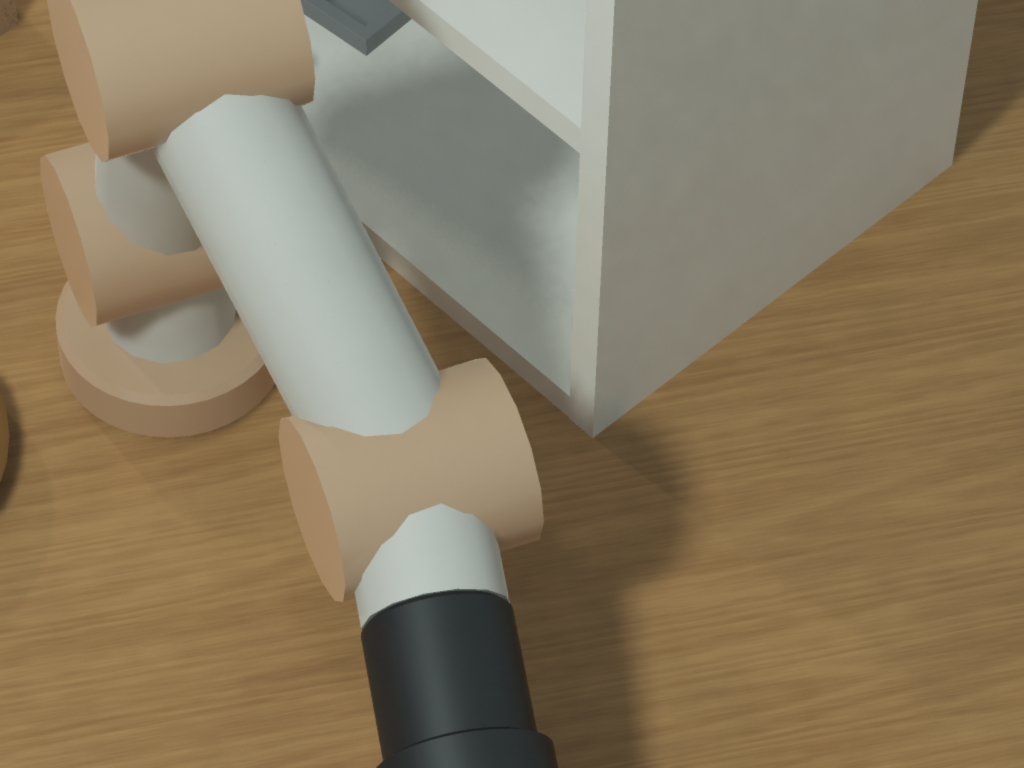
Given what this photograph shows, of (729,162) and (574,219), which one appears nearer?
(729,162)

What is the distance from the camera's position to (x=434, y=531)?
1.784 metres

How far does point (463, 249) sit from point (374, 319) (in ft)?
0.997

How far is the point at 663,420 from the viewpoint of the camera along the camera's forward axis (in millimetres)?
2039

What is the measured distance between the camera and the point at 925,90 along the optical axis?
2.066m

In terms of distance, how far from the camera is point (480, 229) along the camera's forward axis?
209.3 cm

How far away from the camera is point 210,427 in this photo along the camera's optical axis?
2.023 m

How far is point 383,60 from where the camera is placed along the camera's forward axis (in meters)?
2.167

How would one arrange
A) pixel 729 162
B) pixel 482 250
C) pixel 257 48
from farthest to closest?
1. pixel 482 250
2. pixel 729 162
3. pixel 257 48

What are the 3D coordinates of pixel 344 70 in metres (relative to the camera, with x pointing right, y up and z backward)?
(-0.093, 0.174, -2.162)

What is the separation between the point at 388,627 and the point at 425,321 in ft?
1.106

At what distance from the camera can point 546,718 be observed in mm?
1926

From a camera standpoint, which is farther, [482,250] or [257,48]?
[482,250]

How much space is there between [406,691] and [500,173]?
0.442 meters

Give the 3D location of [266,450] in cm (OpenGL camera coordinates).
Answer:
(-12.8, -3.5, -202.4)

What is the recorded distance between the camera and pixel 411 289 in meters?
2.090

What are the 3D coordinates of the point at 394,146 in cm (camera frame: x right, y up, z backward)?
(-6.4, 13.0, -212.8)

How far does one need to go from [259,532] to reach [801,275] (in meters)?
0.332

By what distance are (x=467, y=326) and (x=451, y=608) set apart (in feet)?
1.083

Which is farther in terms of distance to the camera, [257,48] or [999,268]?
[999,268]

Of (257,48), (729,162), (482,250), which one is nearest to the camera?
(257,48)

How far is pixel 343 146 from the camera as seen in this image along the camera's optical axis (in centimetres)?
212.8

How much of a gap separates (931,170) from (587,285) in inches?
11.07
